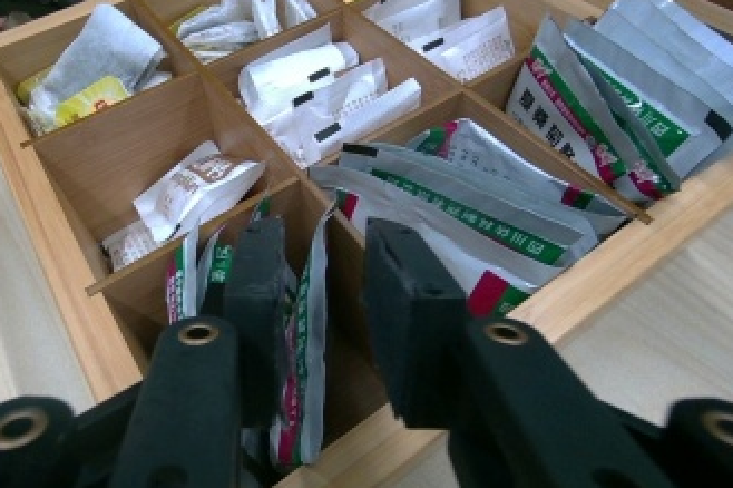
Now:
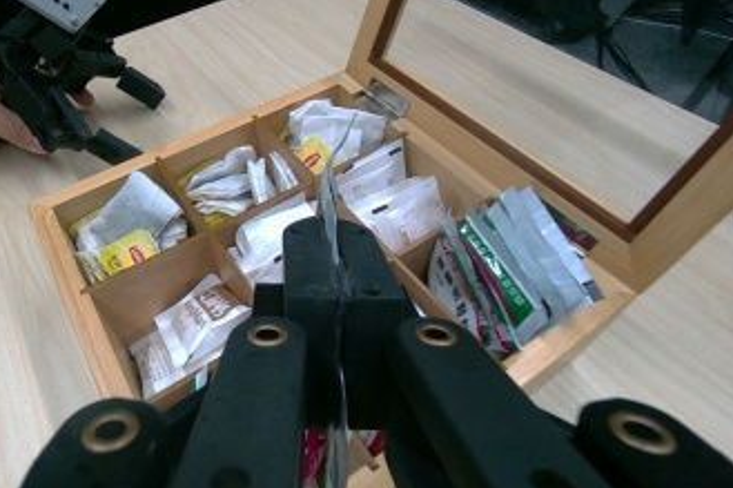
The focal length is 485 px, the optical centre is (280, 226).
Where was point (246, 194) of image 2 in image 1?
[250, 42]
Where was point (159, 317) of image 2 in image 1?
[139, 200]
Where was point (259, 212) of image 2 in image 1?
[269, 50]
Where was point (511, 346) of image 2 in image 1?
[656, 188]
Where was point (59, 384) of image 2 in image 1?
[14, 291]
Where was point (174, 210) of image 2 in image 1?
[154, 49]
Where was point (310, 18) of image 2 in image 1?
out of view
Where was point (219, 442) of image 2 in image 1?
on the gripper
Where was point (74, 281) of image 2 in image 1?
[14, 136]
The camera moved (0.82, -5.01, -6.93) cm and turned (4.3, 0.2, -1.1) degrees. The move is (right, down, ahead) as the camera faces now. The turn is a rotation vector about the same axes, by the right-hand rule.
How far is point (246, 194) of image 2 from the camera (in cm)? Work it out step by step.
Same point in image 1: (250, 42)
Lens distortion: small
Without the rotation = (250, 42) rotated by (-4.3, -0.2, 1.1) degrees = (252, 82)
Disparity in y = 82 − 194 = -112 px
Pixels from centre = 82 − 226 = -144 px
Depth = (focal length × move down − pixels from centre × move ahead) / disparity = (485 × (-5.01) − (-144) × (-6.93)) / (-112) = (-2429.85 − 997.92) / (-112) = -3427.77 / (-112) = 30.6 cm
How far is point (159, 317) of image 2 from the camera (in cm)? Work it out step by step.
Same point in image 1: (139, 200)
Lens distortion: small
Without the rotation = (139, 200) rotated by (-4.3, -0.2, 1.1) degrees = (138, 234)
Disparity in y = 234 − 317 = -83 px
Pixels from centre = 234 − 226 = 8 px
Depth = (focal length × move down − pixels from centre × move ahead) / disparity = (485 × (-5.01) − 8 × (-6.93)) / (-83) = (-2429.85 − (-55.44)) / (-83) = -2374.41 / (-83) = 28.6 cm
